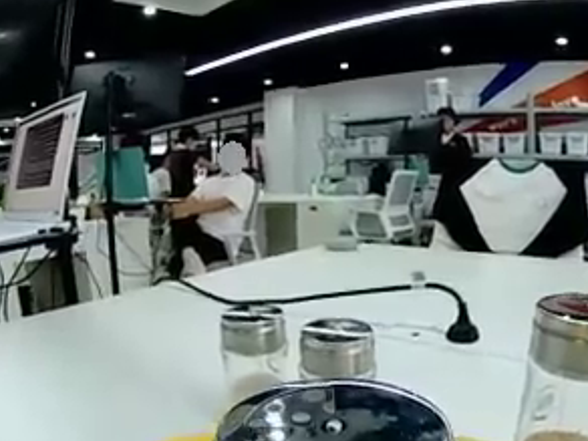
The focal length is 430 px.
Pixel (522, 343) or pixel (288, 288): which one is nearer the camera?
A: pixel (288, 288)
B: pixel (522, 343)
B
What is the distance between the camera and pixel (393, 351)?
A: 25 cm
B: 70 cm
C: 41 cm
C
How much further from the camera does pixel (552, 77) appear to be than pixel (502, 228)?
A: 3076 cm
B: 308 cm
C: 1428 cm
D: 663 cm
B
